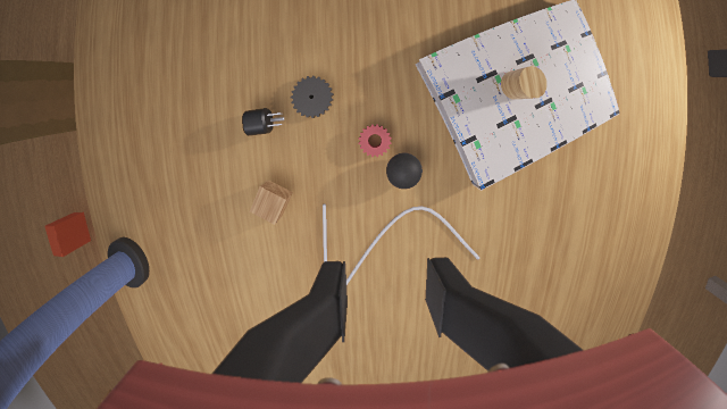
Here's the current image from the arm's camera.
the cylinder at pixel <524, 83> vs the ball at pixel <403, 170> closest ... the cylinder
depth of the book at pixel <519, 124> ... 33.3 cm
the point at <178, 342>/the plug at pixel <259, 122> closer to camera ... the plug at pixel <259, 122>
